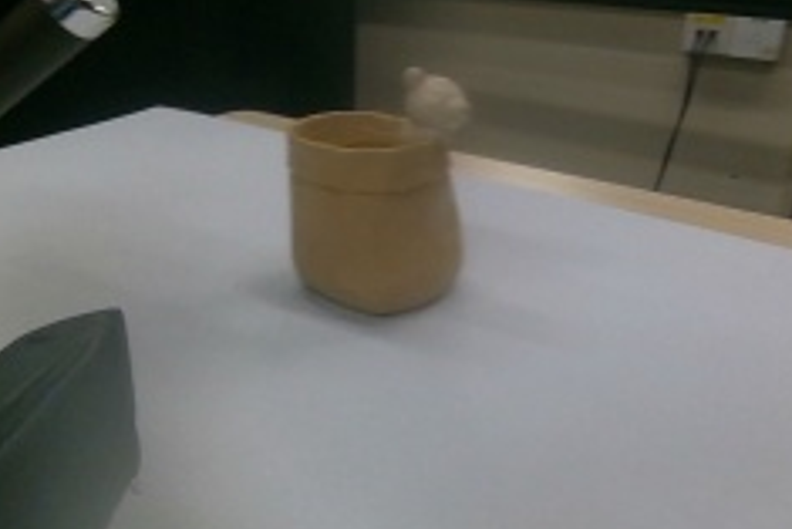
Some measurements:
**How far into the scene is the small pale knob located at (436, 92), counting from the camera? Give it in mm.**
319 millimetres

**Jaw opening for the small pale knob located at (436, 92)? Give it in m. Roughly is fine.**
0.03 metres

